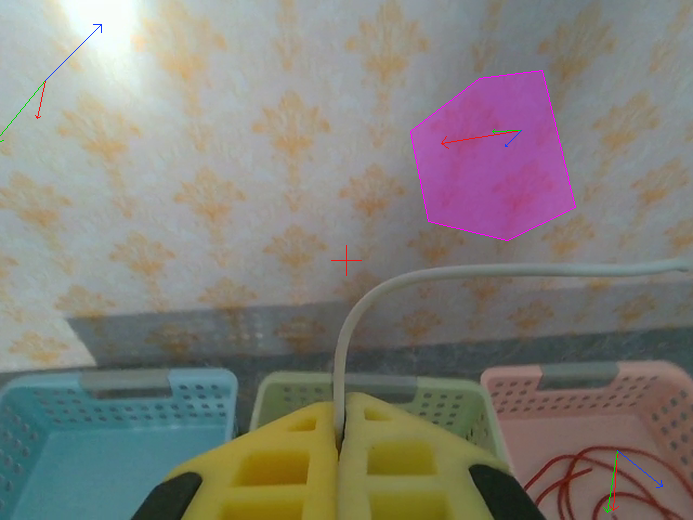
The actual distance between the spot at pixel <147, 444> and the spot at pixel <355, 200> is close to 31.7 cm.
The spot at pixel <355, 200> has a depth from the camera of 38.5 cm.
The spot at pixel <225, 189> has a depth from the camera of 36.2 cm.
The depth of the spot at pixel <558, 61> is 31.9 cm.
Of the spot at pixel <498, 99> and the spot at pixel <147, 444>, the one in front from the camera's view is the spot at pixel <498, 99>.
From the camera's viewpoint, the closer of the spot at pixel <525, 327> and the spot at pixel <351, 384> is the spot at pixel <351, 384>.
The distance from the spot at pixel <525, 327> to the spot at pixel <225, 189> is 40.5 cm.
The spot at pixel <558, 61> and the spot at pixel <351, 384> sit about 31.5 cm from each other.
